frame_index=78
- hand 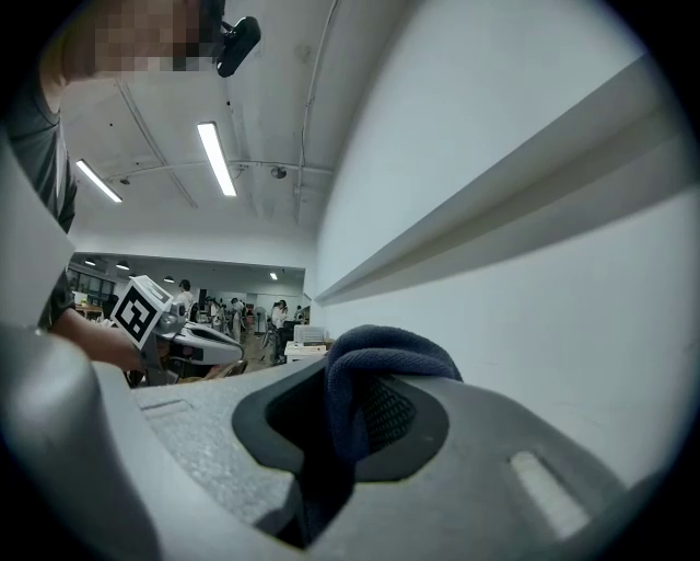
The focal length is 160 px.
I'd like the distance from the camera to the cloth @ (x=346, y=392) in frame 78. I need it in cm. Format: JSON {"result_cm": 8.0}
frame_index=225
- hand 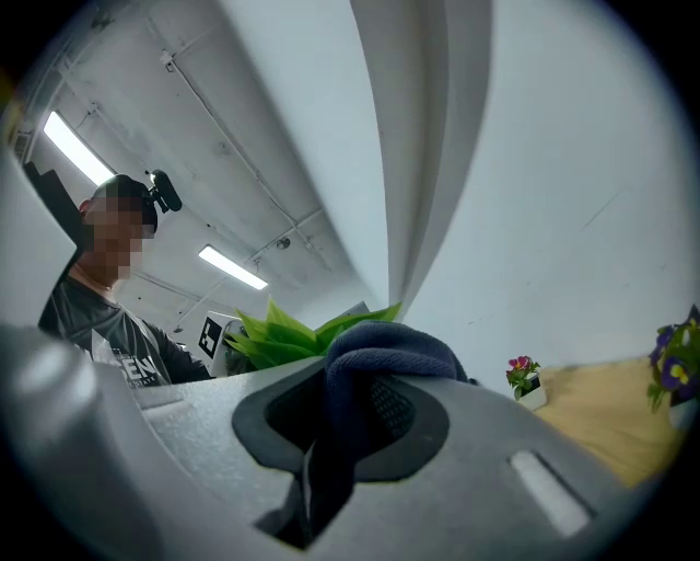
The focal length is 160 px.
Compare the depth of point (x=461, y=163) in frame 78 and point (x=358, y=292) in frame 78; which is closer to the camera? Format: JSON {"result": "point (x=461, y=163) in frame 78"}
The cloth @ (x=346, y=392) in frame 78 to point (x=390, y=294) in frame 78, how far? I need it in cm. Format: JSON {"result_cm": 82.8}
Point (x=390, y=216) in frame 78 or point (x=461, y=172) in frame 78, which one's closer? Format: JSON {"result": "point (x=461, y=172) in frame 78"}
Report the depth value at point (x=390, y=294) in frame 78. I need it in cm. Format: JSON {"result_cm": 87.3}
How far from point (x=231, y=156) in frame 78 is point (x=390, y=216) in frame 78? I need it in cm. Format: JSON {"result_cm": 254.4}
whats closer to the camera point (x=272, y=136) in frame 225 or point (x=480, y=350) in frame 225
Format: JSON {"result": "point (x=480, y=350) in frame 225"}
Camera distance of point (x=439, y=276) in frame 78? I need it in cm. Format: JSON {"result_cm": 56.5}
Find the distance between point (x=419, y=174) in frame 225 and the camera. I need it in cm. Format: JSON {"result_cm": 45.9}
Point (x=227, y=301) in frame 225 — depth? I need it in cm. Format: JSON {"result_cm": 312.6}
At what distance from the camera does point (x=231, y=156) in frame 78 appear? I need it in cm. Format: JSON {"result_cm": 170.8}
